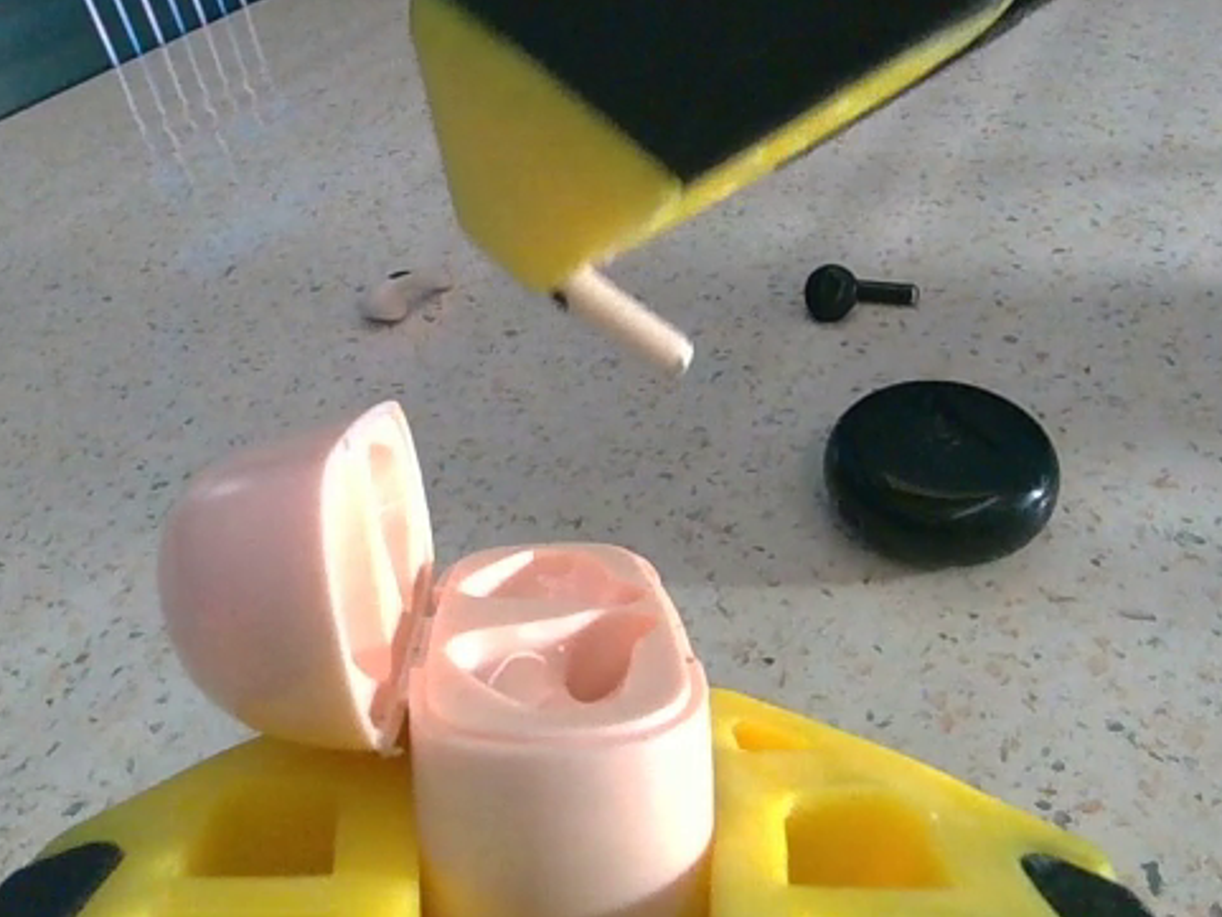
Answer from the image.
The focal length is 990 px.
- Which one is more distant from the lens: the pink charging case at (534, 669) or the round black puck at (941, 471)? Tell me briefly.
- Looks like the round black puck.
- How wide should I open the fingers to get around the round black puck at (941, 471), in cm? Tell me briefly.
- About 4.8 centimetres.
